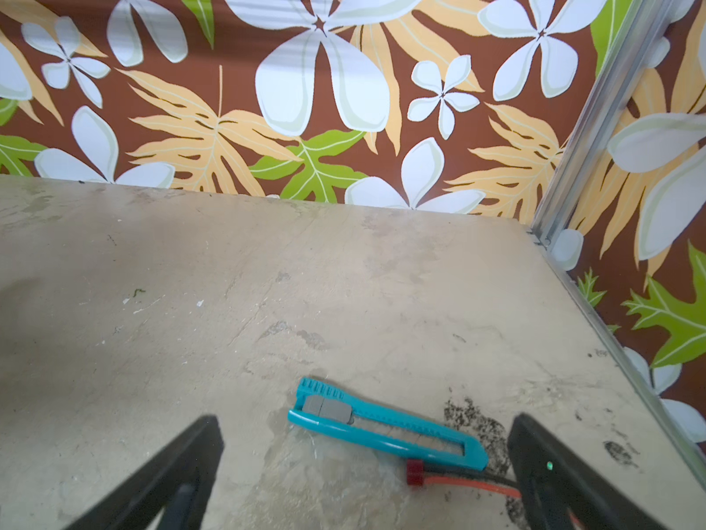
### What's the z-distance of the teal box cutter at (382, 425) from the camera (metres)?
0.217 m

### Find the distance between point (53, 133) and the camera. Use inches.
18.5 in

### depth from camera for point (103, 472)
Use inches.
7.7 in

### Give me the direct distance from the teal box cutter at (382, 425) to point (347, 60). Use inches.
15.6 in

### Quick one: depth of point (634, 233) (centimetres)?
34.6 cm

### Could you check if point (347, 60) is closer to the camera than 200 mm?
no

